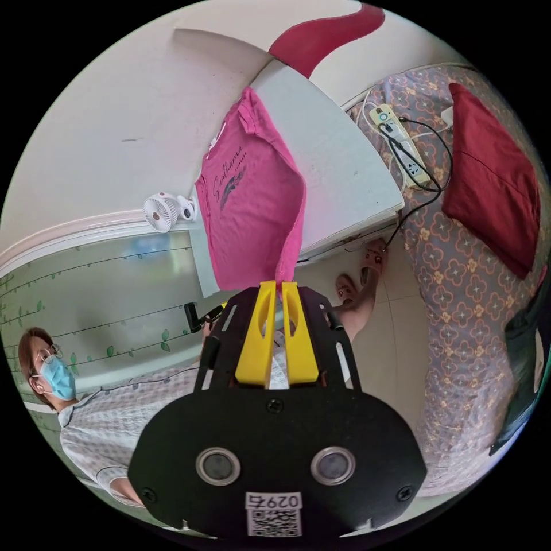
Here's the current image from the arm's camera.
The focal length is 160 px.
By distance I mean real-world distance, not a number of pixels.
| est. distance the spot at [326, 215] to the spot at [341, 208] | 3 cm |
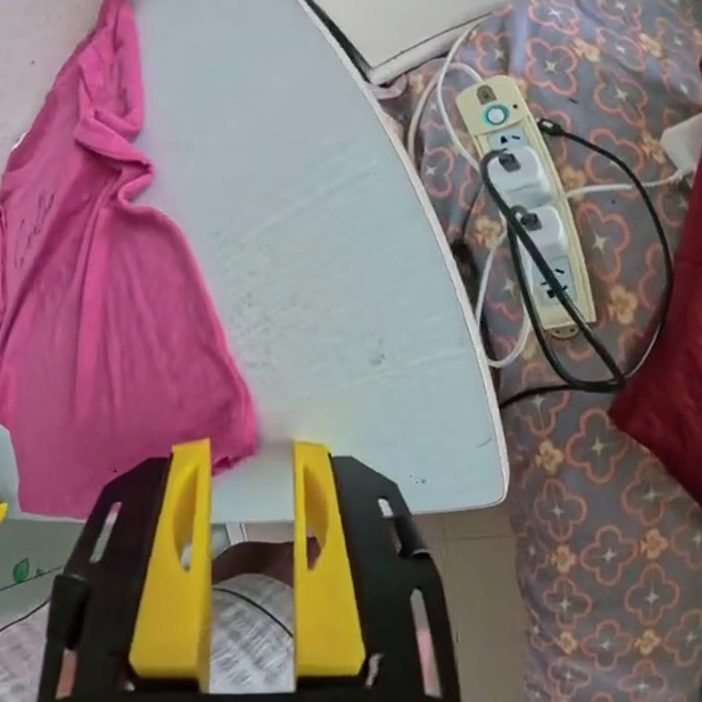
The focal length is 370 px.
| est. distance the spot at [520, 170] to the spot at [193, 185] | 25 cm |
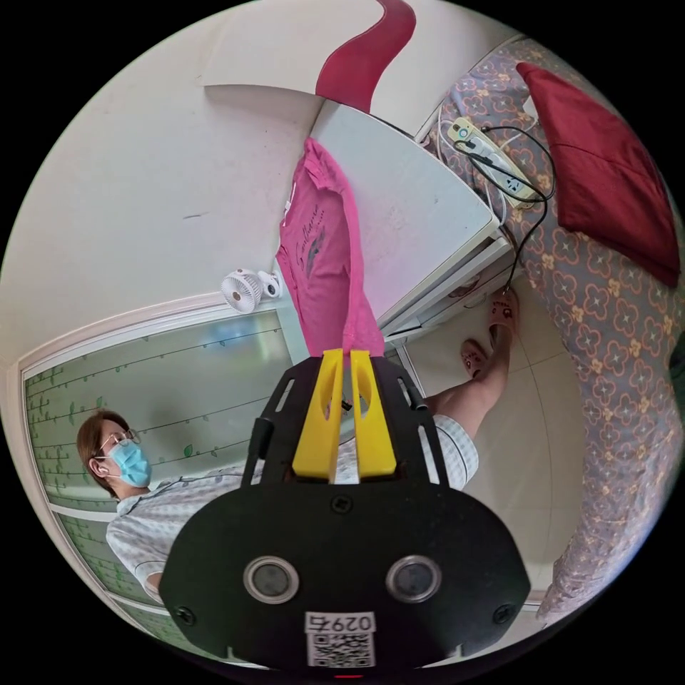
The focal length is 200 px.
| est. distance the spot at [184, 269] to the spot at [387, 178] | 90 cm |
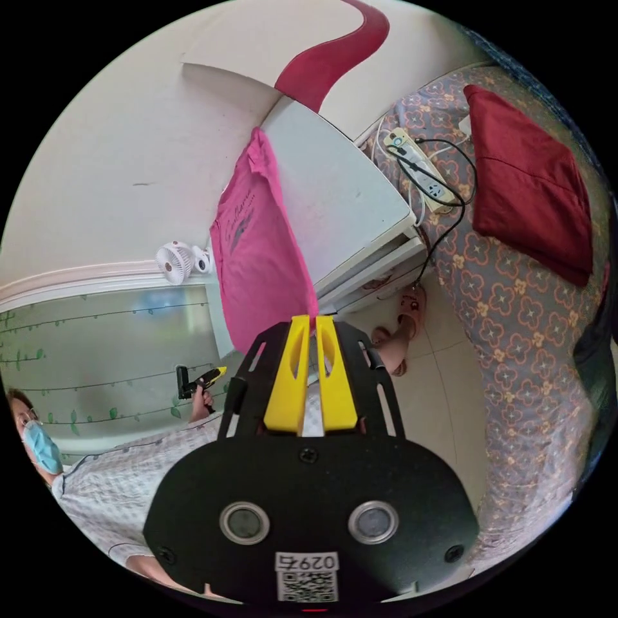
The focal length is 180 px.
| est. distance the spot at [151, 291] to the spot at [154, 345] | 32 cm |
